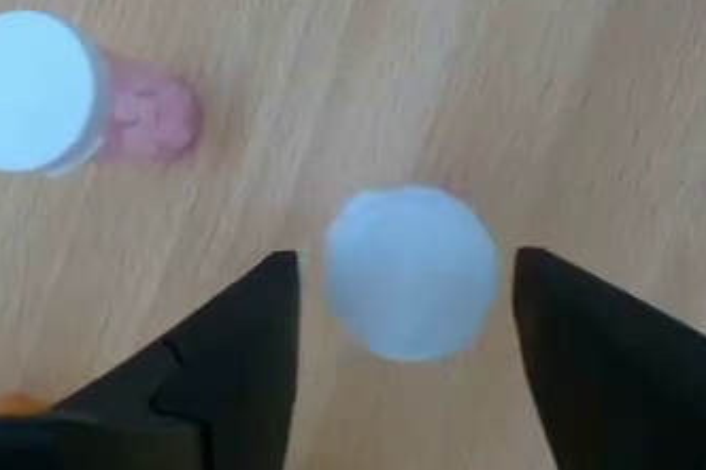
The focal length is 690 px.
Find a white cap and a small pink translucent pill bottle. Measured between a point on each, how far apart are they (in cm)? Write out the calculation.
White cap: pixel (409, 241), depth ≈ 10.3 cm
Small pink translucent pill bottle: pixel (54, 105), depth ≈ 10.9 cm
Offset in the image plane ≈ 5.9 cm
Depth offset = 10.9 − 10.3 = 0.6 cm
Distance = √(offset in the image plane² + depth offset²) = √(5.9² + 0.6²) = 5.9 cm
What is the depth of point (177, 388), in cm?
6.4
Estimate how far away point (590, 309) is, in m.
0.082
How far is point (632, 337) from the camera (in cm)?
7.3
